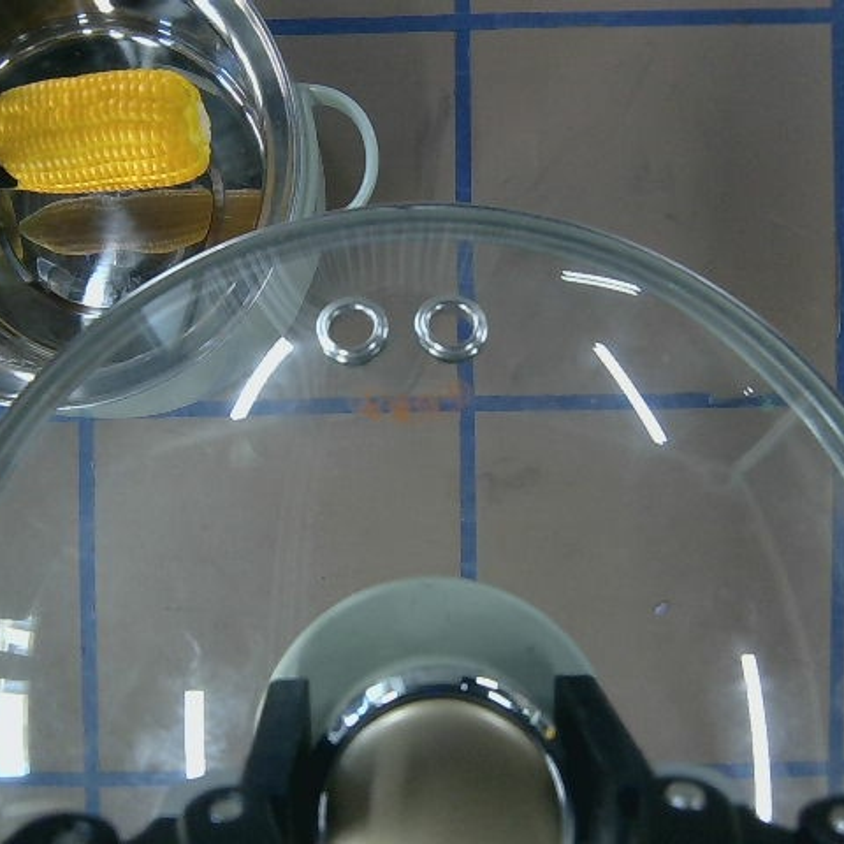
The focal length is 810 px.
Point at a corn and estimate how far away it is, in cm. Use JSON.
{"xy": [113, 130], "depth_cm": 35.7}
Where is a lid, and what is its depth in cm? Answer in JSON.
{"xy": [551, 421], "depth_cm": 48.5}
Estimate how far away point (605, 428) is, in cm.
48.4
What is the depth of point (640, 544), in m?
0.487
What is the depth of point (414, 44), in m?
0.505
